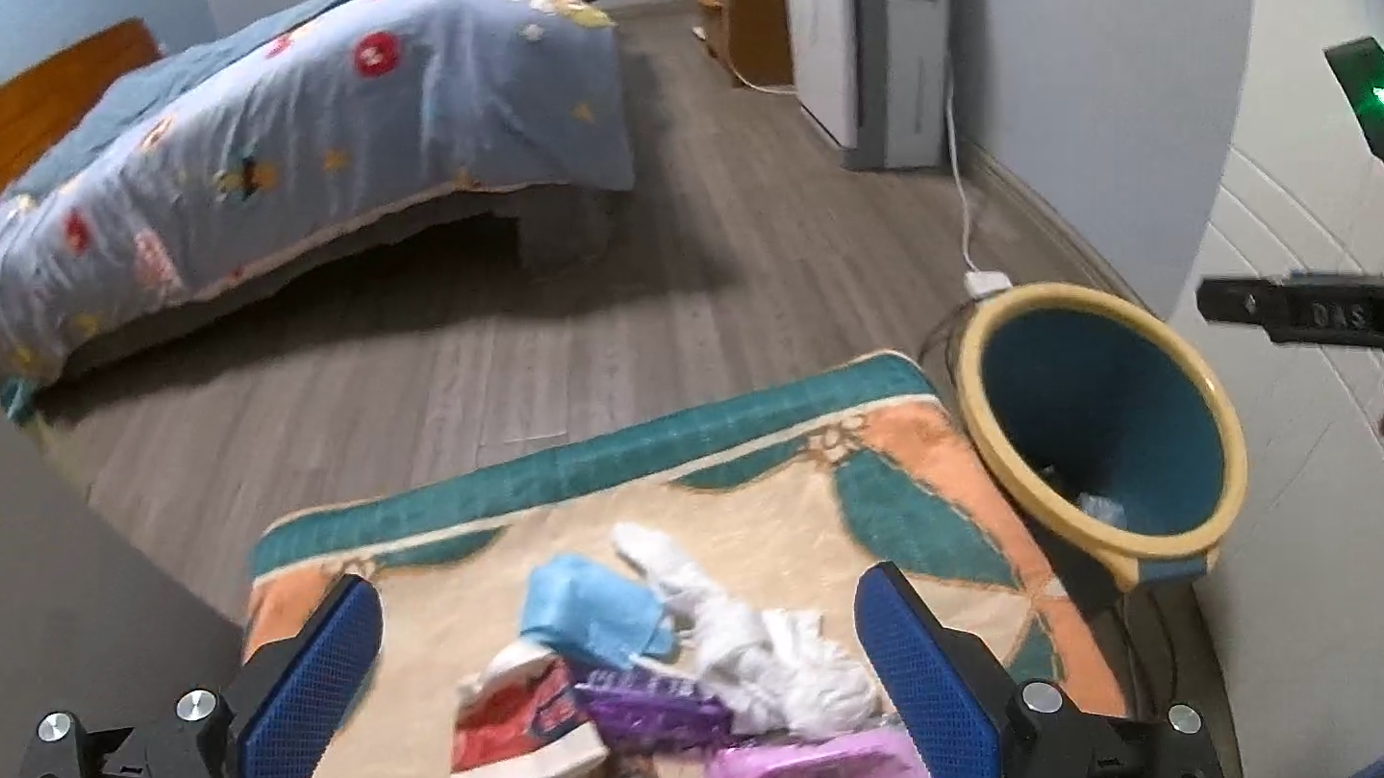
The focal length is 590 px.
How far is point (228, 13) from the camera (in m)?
2.353
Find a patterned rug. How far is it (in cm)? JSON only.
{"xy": [868, 429], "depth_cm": 35.9}
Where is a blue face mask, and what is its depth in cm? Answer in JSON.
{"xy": [585, 611], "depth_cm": 30.1}
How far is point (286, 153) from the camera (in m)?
0.787
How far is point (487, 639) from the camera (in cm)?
32.6
